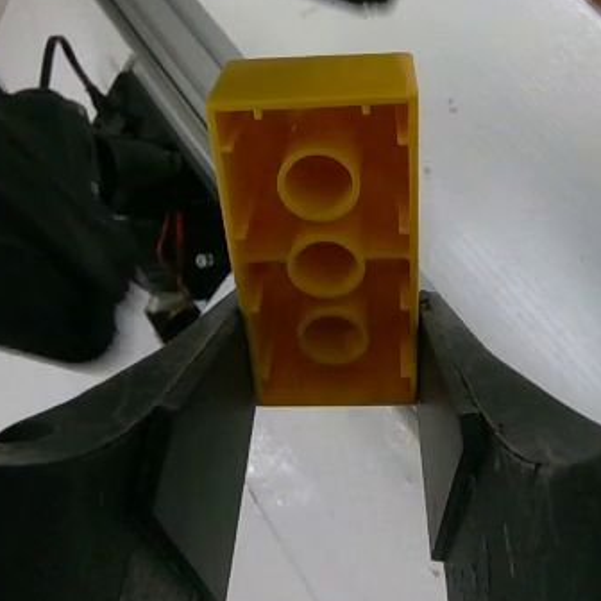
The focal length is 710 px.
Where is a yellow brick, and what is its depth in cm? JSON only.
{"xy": [313, 229], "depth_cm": 11.5}
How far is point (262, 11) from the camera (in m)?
0.497
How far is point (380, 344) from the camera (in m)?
0.132
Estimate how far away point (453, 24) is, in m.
0.408
